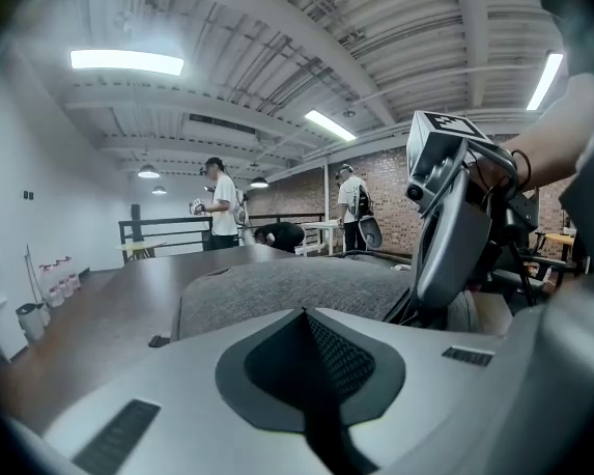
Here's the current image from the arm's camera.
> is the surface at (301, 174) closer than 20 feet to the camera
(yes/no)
yes
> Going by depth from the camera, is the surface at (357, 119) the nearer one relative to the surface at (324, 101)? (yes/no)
no
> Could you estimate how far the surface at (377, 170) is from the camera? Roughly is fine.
about 10 feet
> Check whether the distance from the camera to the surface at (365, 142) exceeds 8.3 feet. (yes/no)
yes
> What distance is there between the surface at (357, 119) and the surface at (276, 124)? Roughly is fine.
about 6 feet
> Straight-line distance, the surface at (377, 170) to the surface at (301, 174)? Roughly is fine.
about 8 feet
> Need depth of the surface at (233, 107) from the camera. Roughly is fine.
about 7 feet
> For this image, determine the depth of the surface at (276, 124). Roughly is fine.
about 9 feet
